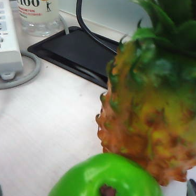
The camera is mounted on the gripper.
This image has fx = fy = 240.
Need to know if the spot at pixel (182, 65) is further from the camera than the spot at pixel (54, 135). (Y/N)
N.
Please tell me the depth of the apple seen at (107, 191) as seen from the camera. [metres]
Estimated at 0.132 m.
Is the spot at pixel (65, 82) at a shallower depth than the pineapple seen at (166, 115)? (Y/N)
N.
